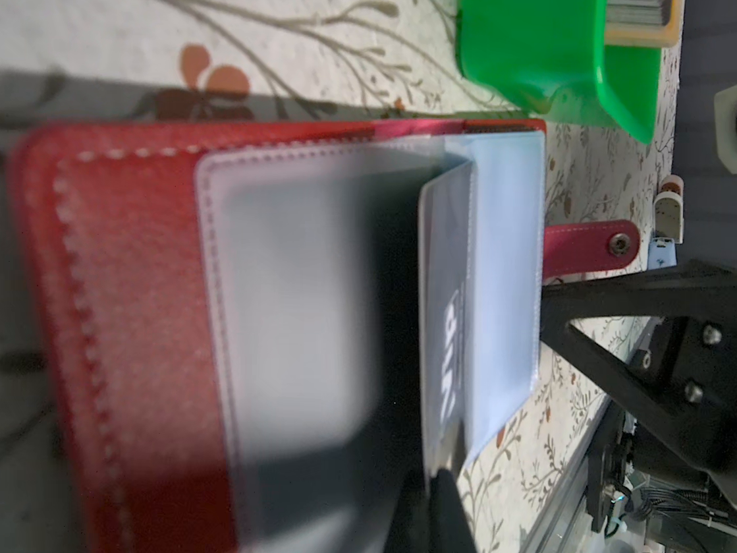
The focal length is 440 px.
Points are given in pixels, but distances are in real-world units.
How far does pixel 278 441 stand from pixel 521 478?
0.536 feet

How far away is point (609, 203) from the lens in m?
0.28

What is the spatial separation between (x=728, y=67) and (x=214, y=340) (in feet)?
2.28

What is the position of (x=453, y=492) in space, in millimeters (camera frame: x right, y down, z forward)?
(17, 39, 87)

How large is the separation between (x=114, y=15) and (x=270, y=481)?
0.07 metres

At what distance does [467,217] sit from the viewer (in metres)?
0.11

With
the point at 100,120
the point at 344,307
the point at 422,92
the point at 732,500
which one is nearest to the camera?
the point at 100,120

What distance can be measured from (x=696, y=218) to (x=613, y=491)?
414 millimetres

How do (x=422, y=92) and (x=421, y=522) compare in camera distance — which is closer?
(x=421, y=522)

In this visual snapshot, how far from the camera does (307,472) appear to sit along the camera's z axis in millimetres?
82

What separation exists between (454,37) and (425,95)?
0.073 feet

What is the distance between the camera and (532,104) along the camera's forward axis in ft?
0.43

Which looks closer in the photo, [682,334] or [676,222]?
[682,334]

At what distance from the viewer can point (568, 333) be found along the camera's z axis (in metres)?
0.17

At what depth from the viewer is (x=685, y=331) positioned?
0.538ft

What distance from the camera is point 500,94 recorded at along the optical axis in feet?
0.44

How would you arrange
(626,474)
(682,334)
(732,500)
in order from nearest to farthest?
(732,500)
(682,334)
(626,474)

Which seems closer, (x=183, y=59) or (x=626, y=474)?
(x=183, y=59)

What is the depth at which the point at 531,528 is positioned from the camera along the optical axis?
22.1cm

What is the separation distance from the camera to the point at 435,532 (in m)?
0.08

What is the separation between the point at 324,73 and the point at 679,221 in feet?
1.54

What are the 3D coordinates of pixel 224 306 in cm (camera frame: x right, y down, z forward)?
(-1.9, 0.4, 6.6)

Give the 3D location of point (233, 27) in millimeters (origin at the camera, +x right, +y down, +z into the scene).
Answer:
(-21, -37, 71)
